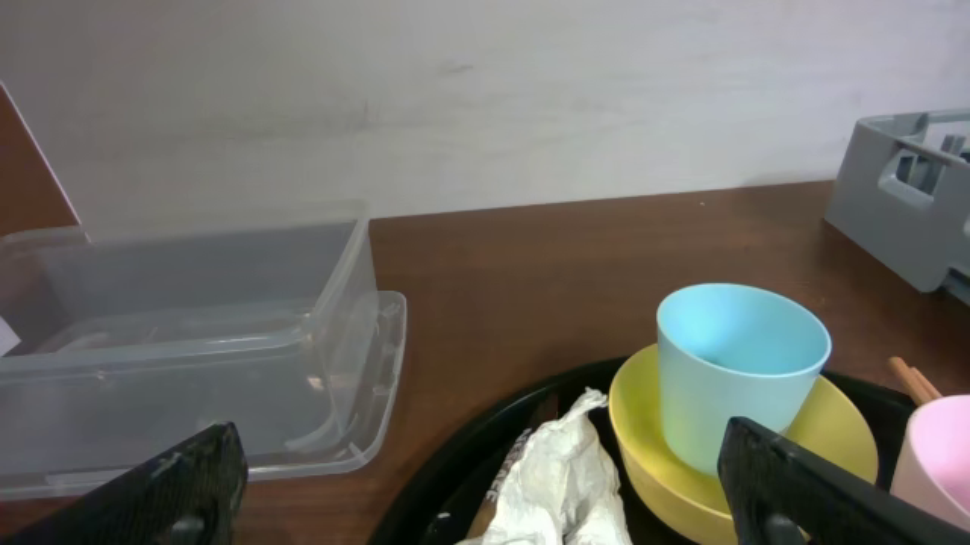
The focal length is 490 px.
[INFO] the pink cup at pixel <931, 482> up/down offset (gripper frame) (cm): down by 7.9
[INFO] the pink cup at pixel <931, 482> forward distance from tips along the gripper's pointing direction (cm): 6.0
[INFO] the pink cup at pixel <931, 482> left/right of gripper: right
